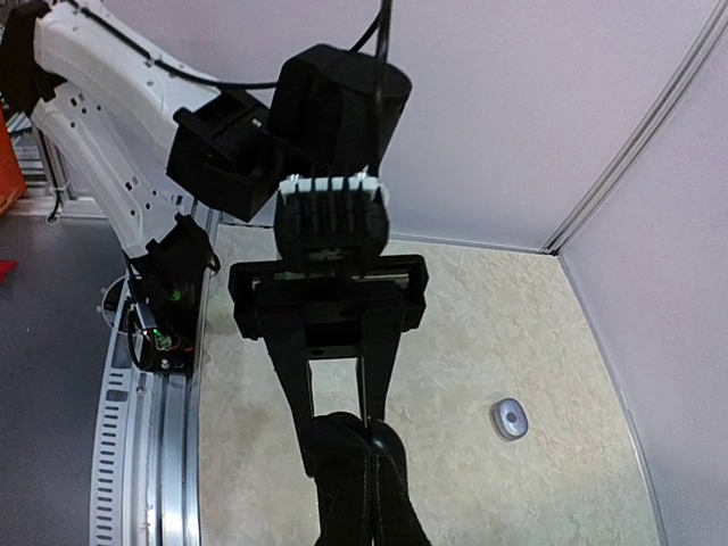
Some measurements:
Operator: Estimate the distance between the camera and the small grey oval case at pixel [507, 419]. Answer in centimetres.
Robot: Roughly 49.1 centimeters.
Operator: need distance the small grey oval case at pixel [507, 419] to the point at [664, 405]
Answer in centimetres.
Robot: Roughly 34.5 centimeters.
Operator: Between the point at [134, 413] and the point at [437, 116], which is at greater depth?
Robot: The point at [437, 116].
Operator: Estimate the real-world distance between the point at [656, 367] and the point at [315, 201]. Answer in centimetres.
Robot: Roughly 73.4 centimeters.
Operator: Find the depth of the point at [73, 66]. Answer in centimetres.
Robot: Roughly 21.7 centimeters.
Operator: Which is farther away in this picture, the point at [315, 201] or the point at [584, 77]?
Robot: The point at [584, 77].
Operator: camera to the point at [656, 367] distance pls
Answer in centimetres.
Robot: Roughly 55.8 centimeters.
